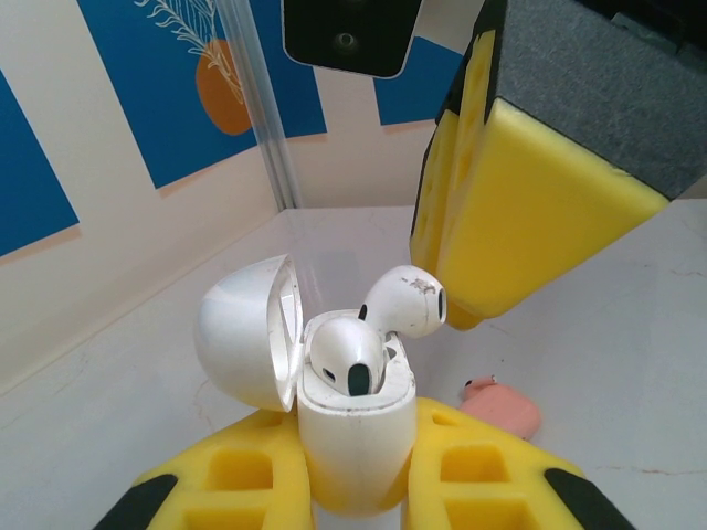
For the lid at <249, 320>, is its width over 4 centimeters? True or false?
false

